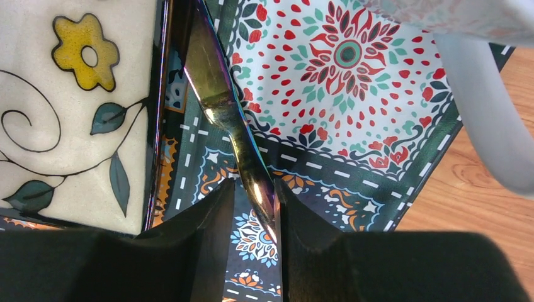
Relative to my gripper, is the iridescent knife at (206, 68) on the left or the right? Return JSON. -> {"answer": "left"}
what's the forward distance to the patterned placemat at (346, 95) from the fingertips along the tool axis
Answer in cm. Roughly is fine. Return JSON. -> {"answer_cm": 2}
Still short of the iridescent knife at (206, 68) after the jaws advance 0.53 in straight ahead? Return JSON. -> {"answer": true}
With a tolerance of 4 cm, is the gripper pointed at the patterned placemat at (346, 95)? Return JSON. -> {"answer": false}
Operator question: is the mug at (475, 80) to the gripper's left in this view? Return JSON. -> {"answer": false}
